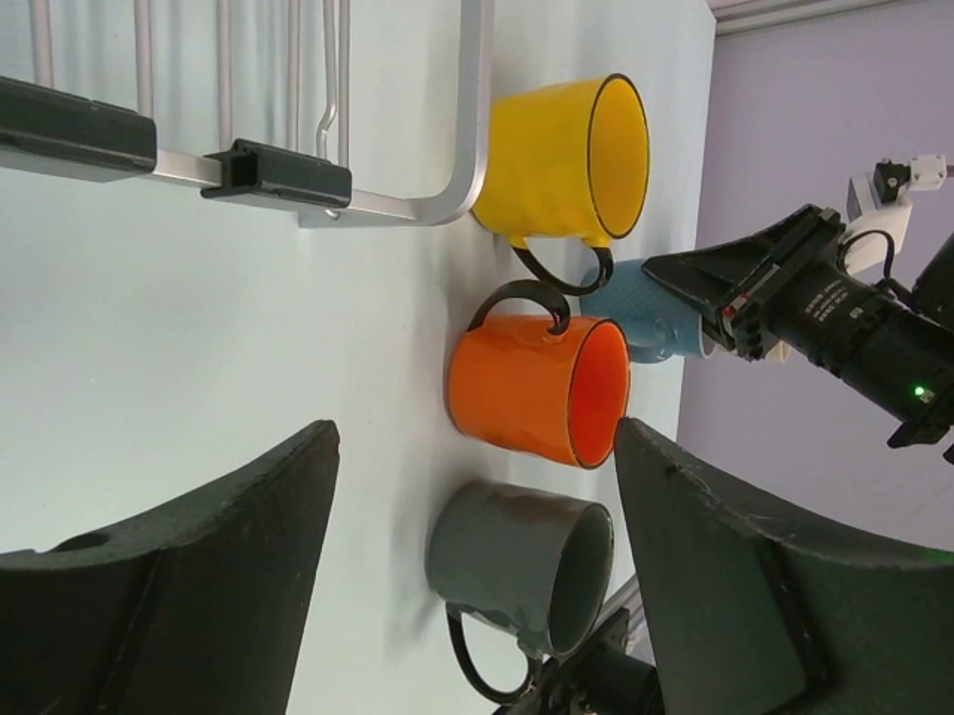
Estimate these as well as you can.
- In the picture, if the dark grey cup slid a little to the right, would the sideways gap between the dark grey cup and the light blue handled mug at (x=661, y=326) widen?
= no
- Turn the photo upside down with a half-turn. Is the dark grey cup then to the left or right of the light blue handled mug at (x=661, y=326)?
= right
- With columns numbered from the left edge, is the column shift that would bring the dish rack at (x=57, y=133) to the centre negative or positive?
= positive
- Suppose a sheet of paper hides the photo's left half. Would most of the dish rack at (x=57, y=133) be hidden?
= yes
